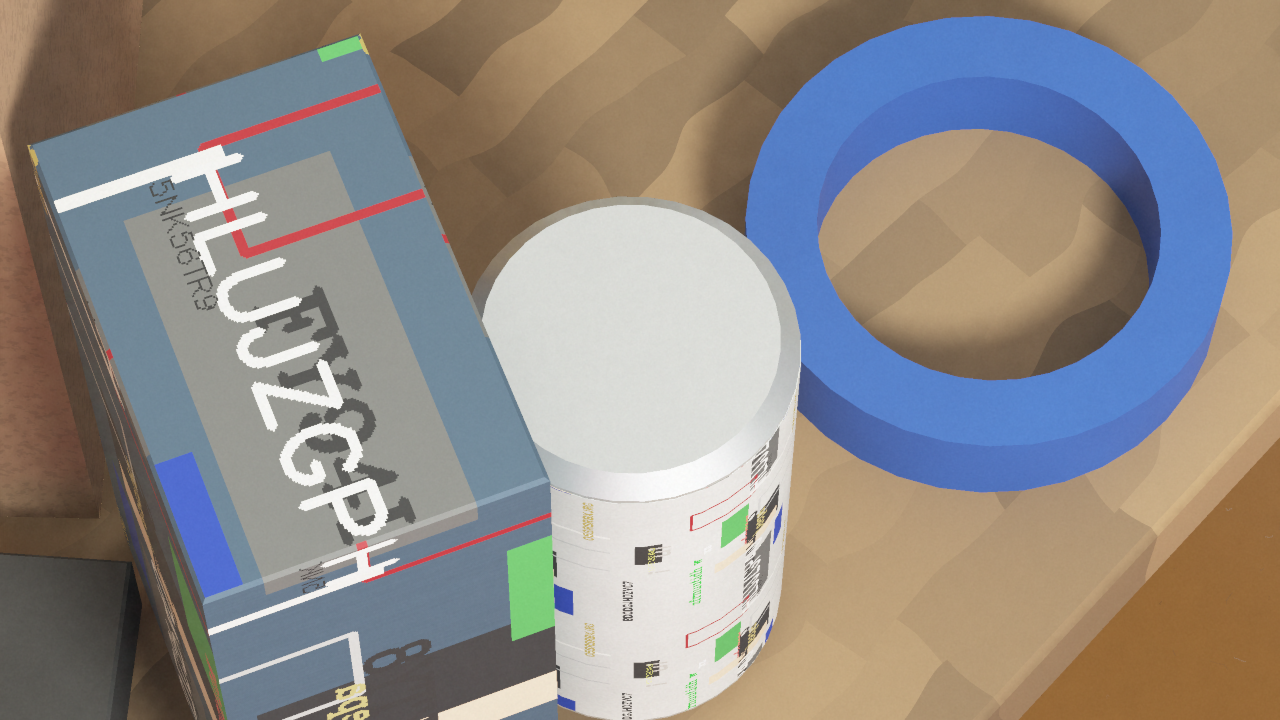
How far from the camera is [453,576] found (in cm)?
78.6

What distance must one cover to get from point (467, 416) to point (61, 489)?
195mm

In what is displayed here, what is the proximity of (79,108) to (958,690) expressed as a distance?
8.86 inches

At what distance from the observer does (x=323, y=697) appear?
812mm

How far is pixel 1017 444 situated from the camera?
93.7 centimetres

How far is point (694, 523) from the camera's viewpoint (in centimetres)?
84.2

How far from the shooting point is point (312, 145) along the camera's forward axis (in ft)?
2.608

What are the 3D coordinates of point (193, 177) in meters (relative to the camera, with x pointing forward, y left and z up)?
(0.792, 0.081, 0.033)

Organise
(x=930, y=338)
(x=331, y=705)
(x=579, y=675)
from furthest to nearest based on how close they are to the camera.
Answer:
(x=930, y=338)
(x=579, y=675)
(x=331, y=705)

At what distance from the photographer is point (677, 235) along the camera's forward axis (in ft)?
2.783

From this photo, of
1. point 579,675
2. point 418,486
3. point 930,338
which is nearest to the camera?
point 418,486

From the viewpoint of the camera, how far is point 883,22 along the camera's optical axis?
1.011 meters

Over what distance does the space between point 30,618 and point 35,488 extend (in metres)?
0.036

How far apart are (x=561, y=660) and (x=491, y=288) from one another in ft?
0.329

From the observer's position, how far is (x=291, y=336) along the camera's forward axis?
77.8 centimetres

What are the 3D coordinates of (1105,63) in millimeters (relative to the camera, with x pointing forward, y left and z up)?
(979, -105, 67)

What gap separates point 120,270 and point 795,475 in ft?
0.728

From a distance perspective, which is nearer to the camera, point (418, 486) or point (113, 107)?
point (418, 486)

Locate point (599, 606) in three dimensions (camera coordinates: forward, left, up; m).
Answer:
(0.875, 0.008, -0.050)

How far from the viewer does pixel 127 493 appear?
2.878 ft

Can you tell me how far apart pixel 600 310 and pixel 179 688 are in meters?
0.155

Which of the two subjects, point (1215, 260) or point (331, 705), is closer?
point (331, 705)
